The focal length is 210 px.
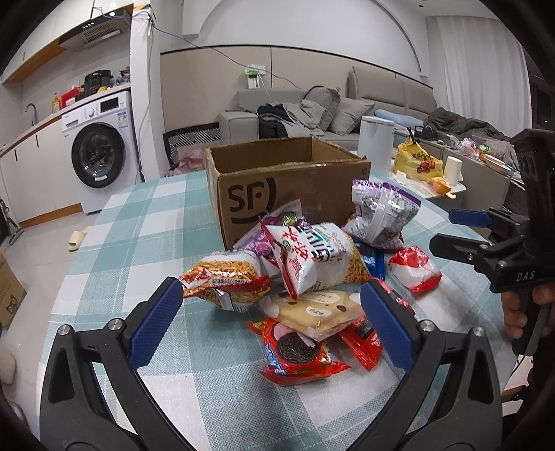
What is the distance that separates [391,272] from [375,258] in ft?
0.094

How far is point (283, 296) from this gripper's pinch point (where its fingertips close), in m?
0.062

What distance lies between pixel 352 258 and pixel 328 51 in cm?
290.8

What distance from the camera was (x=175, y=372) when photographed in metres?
0.135

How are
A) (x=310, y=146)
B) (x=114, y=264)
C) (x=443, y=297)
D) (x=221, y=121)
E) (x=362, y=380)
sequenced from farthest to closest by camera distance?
1. (x=221, y=121)
2. (x=310, y=146)
3. (x=114, y=264)
4. (x=443, y=297)
5. (x=362, y=380)

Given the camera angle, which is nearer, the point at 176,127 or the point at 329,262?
the point at 329,262

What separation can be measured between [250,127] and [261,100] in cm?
88.7

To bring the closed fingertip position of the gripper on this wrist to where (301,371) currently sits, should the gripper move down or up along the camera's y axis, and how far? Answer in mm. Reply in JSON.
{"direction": "down", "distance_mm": 78}

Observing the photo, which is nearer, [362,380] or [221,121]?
[362,380]

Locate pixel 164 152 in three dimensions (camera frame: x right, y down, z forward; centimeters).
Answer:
(-114.9, -68.3, 200.7)

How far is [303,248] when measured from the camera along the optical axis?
7.17 inches

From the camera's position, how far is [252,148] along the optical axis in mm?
404

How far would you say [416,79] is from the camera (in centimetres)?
242.9

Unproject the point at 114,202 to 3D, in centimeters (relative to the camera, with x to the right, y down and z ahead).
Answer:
(-43.2, -3.8, 46.6)

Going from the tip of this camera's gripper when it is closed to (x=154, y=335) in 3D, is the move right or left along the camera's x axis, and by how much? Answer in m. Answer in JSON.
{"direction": "left", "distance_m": 0.050}

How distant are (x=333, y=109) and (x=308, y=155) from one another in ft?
6.141

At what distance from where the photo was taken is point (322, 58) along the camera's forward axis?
2093mm

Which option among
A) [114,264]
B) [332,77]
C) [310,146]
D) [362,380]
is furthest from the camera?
[332,77]

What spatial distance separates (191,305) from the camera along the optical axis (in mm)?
211

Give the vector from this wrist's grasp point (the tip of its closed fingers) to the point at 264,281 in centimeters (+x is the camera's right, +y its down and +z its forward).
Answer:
(-0.6, 1.8, 3.5)

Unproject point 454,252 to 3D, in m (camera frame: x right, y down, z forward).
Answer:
(0.144, 0.028, 0.121)

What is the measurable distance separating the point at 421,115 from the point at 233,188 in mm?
3786

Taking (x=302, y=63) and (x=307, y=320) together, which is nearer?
(x=307, y=320)

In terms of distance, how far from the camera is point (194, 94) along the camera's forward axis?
1953mm

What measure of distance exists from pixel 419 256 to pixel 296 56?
8.757 feet

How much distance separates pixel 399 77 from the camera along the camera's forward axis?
2365 millimetres

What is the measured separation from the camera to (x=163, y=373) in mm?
131
